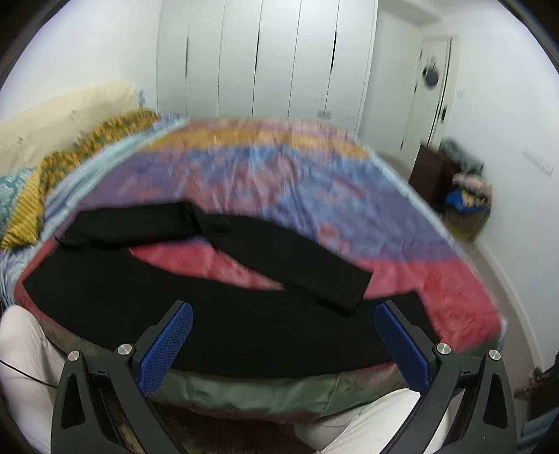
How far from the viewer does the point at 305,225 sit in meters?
0.516

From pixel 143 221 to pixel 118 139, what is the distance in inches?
34.49

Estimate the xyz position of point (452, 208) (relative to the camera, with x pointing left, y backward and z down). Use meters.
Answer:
(-1.415, -1.398, -0.281)

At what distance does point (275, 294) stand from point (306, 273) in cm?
7.8

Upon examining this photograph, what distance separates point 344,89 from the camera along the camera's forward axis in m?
1.826

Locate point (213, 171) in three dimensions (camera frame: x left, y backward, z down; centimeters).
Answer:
(25.0, -70.3, -24.5)

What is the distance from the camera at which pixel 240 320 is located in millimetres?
303

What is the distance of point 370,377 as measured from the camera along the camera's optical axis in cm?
26.1

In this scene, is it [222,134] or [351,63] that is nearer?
[222,134]

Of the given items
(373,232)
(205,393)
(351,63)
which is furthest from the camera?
(351,63)

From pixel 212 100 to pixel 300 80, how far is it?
96.1 cm

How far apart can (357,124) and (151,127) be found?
2075mm

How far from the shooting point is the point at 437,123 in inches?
69.06

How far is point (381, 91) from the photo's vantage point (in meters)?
2.021

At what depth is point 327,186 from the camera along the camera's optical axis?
675 millimetres

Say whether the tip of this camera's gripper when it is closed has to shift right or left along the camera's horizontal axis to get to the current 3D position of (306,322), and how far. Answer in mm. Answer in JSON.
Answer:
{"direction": "right", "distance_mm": 32}

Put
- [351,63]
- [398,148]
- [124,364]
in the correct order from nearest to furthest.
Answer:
1. [124,364]
2. [351,63]
3. [398,148]

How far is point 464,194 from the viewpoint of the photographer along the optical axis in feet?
4.048

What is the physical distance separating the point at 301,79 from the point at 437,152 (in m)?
1.506

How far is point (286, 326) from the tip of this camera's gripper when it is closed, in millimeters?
195

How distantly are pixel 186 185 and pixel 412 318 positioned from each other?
0.697 meters

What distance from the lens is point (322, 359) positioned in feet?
0.874

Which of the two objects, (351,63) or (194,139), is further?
(351,63)

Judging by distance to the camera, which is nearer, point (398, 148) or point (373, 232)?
point (373, 232)

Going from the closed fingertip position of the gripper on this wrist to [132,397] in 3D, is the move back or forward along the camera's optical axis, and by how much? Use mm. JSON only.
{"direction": "back", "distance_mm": 88}

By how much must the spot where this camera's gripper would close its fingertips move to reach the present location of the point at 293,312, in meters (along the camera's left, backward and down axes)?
(-0.013, -0.195, 0.074)

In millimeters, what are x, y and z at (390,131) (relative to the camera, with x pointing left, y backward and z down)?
(-1424, -2396, -1484)
